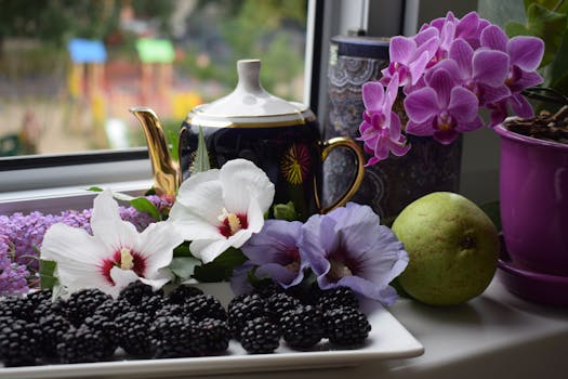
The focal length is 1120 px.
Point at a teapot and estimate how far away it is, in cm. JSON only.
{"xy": [253, 142], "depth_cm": 83.3}
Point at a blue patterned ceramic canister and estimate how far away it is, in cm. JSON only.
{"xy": [347, 120], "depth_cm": 95.7}
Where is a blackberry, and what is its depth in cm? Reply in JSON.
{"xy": [176, 337], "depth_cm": 70.0}
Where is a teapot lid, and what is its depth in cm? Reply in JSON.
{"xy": [249, 104], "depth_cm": 85.6}
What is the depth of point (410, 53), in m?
0.775
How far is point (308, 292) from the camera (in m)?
0.784
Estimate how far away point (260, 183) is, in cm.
79.7
